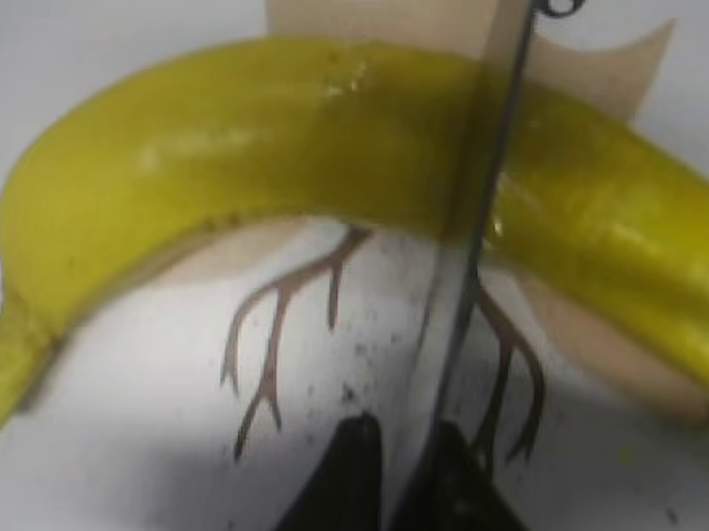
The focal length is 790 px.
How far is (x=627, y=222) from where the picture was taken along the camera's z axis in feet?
0.431

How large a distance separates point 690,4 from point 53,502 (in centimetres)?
16.7

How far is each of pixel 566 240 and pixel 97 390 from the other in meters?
0.098

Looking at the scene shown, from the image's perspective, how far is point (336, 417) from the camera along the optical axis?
16.2 centimetres

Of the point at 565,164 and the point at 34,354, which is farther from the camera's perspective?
the point at 34,354

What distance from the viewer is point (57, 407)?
16.4 cm

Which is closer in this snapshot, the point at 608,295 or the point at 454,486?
the point at 454,486

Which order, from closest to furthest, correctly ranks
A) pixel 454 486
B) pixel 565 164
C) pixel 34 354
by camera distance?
1. pixel 454 486
2. pixel 565 164
3. pixel 34 354

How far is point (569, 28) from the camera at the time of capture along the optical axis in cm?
16.4

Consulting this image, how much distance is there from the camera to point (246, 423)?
162mm

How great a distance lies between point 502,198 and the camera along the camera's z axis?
13.2 centimetres

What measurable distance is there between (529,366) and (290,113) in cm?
7.2

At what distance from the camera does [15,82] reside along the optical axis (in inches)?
6.62

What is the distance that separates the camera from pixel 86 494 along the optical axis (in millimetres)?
163

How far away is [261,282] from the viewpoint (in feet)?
0.535

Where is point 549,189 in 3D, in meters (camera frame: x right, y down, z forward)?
(0.033, -0.013, 0.131)

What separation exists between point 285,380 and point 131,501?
4.0cm

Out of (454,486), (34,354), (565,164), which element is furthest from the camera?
(34,354)

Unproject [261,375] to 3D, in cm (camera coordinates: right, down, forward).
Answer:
(-1.9, 2.3, 16.3)

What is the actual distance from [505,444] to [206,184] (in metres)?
0.080

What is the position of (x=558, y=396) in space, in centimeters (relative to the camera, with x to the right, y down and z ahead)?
(4.2, 2.7, 16.1)

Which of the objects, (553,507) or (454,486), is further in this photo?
(553,507)

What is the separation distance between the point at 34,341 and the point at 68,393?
0.017 m
